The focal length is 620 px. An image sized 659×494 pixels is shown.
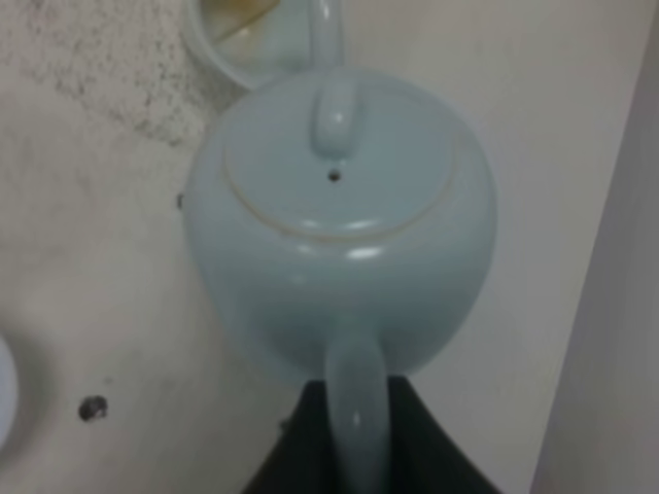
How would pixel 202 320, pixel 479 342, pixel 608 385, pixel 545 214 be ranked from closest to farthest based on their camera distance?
pixel 202 320 < pixel 479 342 < pixel 545 214 < pixel 608 385

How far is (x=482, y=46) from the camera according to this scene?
32.3 centimetres

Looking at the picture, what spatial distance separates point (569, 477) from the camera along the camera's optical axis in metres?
0.405

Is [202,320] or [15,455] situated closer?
[15,455]

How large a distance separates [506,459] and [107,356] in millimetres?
249

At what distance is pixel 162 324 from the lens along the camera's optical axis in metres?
0.230

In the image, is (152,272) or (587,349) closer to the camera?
(152,272)

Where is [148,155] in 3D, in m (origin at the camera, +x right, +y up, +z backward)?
(-0.064, 0.033, -0.222)

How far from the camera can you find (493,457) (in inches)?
14.18

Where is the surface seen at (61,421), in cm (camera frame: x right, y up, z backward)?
(-9.0, -5.8, -21.2)

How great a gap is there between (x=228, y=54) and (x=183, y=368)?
0.118 metres

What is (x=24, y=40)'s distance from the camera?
19.5 centimetres

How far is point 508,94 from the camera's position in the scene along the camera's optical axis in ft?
1.110

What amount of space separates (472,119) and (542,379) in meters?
0.167

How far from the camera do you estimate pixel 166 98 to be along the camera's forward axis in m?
0.224

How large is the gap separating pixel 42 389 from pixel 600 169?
1.124 feet

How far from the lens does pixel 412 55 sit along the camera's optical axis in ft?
0.967

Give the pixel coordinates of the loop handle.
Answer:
(355, 395)
